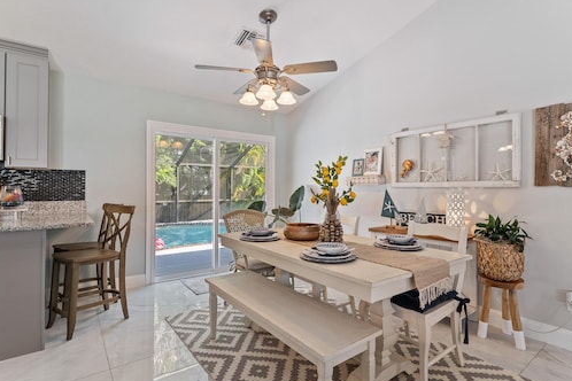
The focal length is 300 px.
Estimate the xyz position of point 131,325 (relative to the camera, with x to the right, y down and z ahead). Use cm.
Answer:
(-140, 122, 276)

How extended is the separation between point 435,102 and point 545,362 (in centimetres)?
238

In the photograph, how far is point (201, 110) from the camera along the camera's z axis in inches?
166

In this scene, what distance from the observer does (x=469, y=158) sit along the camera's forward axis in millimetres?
2868

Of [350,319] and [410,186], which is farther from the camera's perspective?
[410,186]

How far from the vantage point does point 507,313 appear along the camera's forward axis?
242 cm

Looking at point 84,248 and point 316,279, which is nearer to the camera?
point 316,279

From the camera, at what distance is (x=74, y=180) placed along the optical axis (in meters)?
3.33

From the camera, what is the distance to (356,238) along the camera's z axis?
252cm

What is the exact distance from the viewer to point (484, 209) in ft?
9.08

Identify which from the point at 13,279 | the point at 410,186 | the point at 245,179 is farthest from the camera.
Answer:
the point at 245,179

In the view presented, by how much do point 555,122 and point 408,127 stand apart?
129 cm

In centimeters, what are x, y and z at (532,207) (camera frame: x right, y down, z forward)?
(208, 14, 248)

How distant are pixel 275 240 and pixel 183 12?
2.19 metres

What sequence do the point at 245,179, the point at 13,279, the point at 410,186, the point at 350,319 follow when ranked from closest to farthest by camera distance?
the point at 350,319
the point at 13,279
the point at 410,186
the point at 245,179

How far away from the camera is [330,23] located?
10.2 ft

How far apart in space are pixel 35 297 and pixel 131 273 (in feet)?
4.79

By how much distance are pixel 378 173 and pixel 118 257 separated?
9.62 feet

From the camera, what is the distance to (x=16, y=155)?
2.78 m

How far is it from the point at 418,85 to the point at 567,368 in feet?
8.90

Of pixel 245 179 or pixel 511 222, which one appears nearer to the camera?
pixel 511 222

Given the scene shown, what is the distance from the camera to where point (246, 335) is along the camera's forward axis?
2.57 metres

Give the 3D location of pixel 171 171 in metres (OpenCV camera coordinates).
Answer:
(-1.55, -0.26, 4.07)
